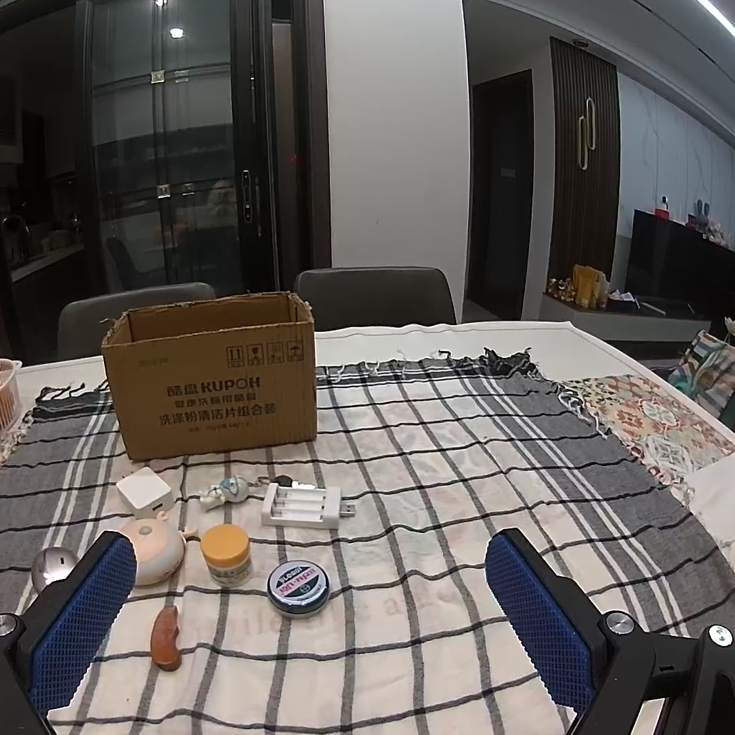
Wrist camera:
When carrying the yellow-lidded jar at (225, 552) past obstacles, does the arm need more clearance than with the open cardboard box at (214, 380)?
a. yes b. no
b. no
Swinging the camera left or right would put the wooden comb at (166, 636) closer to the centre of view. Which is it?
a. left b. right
a. left
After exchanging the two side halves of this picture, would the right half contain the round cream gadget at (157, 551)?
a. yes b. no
a. yes
